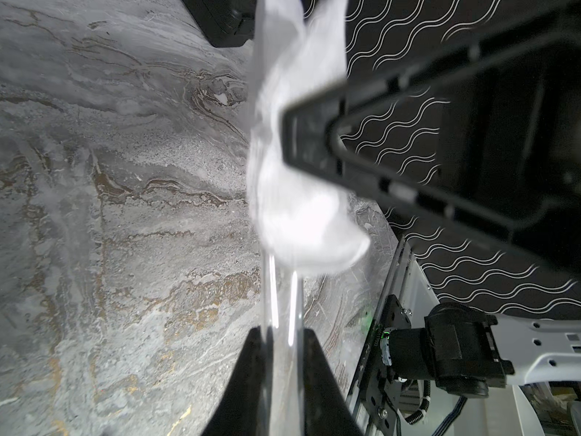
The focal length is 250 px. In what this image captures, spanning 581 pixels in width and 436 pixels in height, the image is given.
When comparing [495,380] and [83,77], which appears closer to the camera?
[83,77]

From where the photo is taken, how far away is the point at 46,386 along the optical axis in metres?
0.149

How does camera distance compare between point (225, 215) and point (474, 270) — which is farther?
point (474, 270)

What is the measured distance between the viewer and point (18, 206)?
16.2 cm

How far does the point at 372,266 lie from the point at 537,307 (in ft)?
1.253

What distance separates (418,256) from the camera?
63.5 centimetres

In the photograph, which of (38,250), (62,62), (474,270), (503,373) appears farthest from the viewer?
(474,270)

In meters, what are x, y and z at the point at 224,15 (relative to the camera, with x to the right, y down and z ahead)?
(-0.090, -0.260, 0.324)

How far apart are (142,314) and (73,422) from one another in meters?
0.064

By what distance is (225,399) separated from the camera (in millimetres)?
68

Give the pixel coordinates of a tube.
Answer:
(283, 299)

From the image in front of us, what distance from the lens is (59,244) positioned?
6.74 inches

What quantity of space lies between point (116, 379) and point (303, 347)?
0.547 ft

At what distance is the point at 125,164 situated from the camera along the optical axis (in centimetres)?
21.8

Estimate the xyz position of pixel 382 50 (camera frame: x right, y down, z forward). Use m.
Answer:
(0.191, -0.328, 0.502)

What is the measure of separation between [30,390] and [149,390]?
66 millimetres

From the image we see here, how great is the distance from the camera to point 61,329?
0.160 metres

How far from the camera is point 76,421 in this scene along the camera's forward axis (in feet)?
0.504
